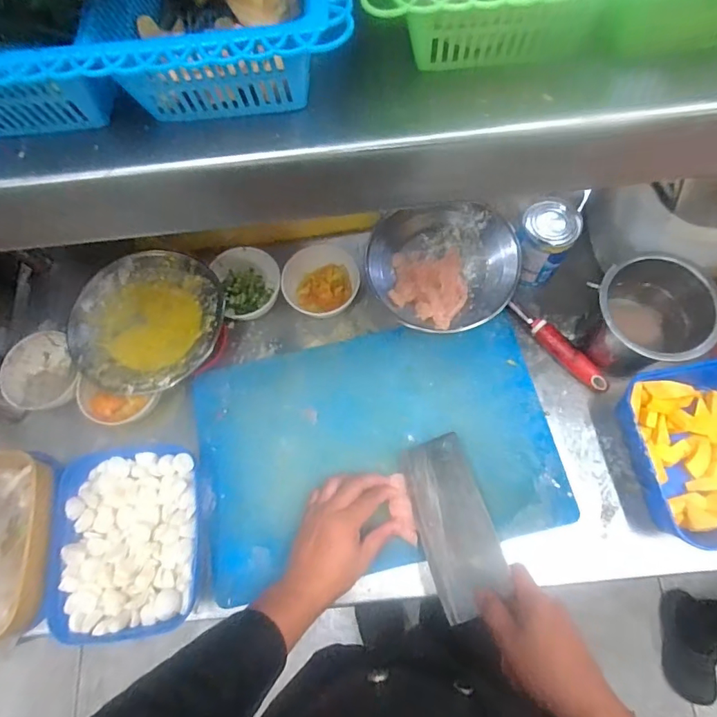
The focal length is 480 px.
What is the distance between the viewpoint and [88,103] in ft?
0.731

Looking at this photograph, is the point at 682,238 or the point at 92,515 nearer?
the point at 682,238

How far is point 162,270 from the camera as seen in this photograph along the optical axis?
668 millimetres

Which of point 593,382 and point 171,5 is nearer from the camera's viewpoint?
point 171,5

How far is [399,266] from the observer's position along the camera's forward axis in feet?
2.137

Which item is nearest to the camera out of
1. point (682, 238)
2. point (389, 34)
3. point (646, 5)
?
point (646, 5)

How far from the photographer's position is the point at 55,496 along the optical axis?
57.1 centimetres

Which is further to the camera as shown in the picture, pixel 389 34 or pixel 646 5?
pixel 389 34

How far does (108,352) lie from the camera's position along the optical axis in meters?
0.641

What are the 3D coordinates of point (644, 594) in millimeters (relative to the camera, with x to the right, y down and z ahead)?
(765, 632, 1271)

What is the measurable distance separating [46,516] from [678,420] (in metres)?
0.765

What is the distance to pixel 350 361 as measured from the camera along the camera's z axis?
2.157 feet

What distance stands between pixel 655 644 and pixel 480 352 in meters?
1.153

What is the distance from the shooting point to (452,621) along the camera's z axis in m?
0.511

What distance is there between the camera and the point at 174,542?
572mm

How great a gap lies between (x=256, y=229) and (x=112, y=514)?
451mm

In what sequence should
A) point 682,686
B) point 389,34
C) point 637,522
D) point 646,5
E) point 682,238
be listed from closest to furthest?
1. point 646,5
2. point 389,34
3. point 682,238
4. point 637,522
5. point 682,686

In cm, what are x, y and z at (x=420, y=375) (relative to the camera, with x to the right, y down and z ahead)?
(8.4, 2.2, 63.7)

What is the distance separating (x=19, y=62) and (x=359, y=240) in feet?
1.949

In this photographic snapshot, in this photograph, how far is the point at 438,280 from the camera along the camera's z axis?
637 mm

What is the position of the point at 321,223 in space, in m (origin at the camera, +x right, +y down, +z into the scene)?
(-0.061, -0.223, 0.789)

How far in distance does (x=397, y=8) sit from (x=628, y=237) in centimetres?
52.9

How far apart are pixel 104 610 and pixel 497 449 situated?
0.497 meters
